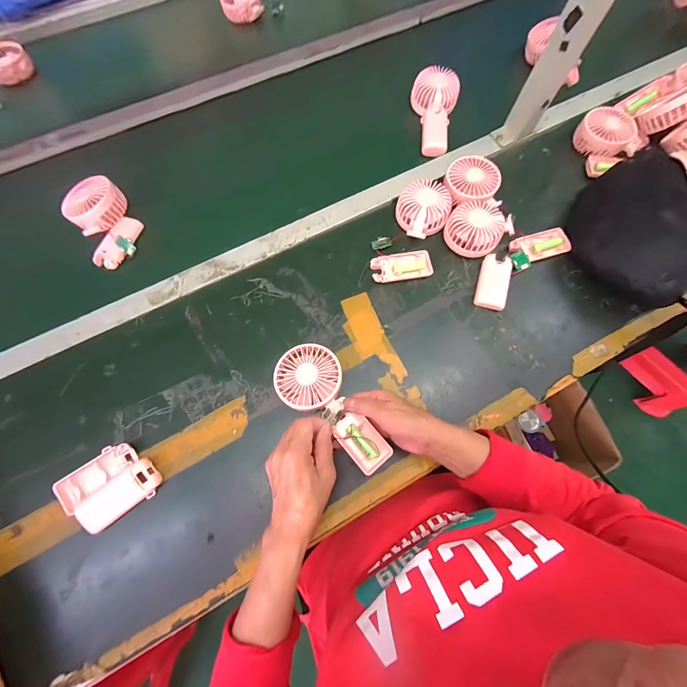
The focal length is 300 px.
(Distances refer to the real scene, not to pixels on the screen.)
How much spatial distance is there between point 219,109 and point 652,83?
972mm

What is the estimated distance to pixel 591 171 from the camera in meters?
0.524

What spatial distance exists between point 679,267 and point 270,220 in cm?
99.6

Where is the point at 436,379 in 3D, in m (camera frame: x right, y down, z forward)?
(0.135, 0.052, 0.427)

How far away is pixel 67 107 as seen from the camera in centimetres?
67.4

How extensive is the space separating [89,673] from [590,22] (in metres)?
0.992

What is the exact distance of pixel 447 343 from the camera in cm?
44.2

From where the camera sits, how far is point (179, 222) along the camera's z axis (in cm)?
88.6

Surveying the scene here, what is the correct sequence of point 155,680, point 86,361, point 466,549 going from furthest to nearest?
point 155,680 → point 86,361 → point 466,549

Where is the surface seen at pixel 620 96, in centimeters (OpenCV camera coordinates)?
(55.2, -49.2, 58.9)

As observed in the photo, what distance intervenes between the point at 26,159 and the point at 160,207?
306 mm

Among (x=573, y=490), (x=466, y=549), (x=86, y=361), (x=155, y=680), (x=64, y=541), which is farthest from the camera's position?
(x=155, y=680)

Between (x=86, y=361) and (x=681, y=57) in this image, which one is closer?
(x=86, y=361)

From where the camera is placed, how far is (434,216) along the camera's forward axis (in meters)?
0.469

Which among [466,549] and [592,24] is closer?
[466,549]

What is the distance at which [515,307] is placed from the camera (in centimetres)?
45.6

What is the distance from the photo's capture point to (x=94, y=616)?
1.085 feet

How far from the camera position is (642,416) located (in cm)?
107.6

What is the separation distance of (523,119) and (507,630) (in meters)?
0.717

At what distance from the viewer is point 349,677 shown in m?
0.211

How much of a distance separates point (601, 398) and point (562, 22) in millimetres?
1195

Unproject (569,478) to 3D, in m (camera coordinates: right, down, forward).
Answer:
(0.253, 0.151, 0.331)

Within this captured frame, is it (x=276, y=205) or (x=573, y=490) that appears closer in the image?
(x=573, y=490)
